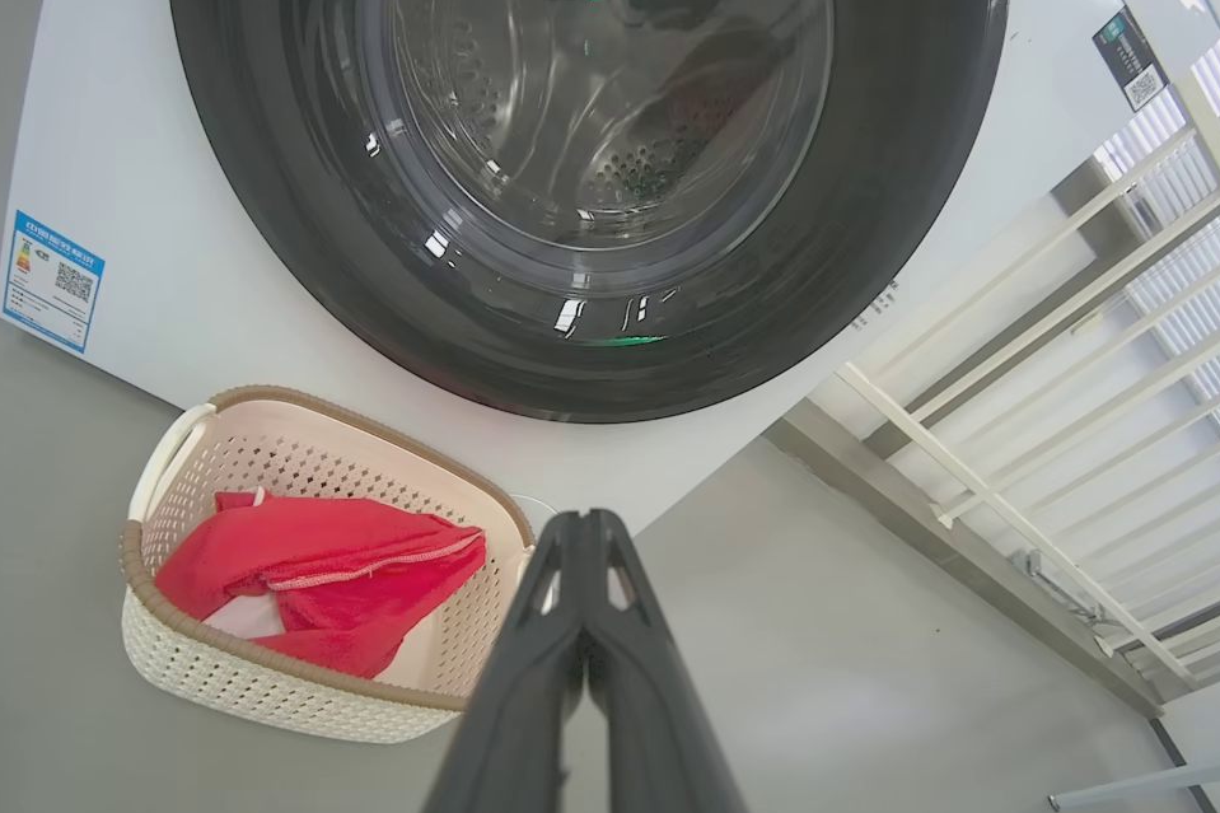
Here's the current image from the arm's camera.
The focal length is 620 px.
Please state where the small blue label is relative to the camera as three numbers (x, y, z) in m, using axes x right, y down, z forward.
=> (-0.452, -0.160, 0.489)
